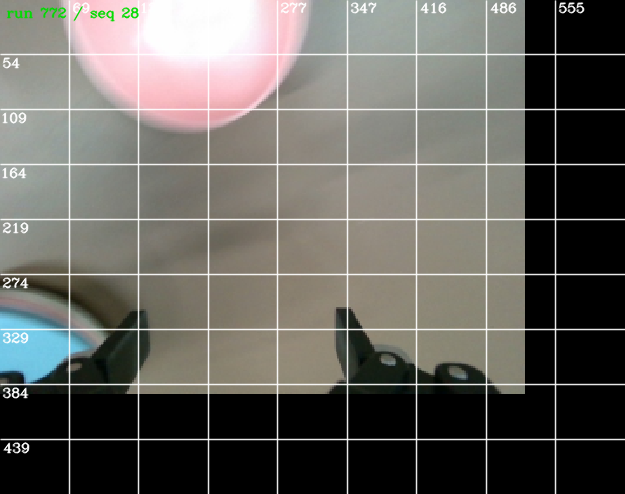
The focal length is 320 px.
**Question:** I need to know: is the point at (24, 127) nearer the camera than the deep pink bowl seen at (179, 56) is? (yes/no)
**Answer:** No.

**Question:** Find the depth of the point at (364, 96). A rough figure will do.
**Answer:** 250 mm.

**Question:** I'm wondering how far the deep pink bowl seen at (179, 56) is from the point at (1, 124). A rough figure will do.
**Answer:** 169 mm.

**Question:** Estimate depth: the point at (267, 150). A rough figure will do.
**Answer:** 268 mm.

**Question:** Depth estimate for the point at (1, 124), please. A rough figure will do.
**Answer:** 264 mm.

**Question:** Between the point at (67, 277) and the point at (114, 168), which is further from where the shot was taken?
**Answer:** The point at (67, 277).

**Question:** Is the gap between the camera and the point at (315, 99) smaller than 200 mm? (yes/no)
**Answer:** No.

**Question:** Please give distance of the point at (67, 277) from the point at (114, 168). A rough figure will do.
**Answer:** 139 mm.

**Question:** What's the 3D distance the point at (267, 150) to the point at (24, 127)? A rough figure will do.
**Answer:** 205 mm.

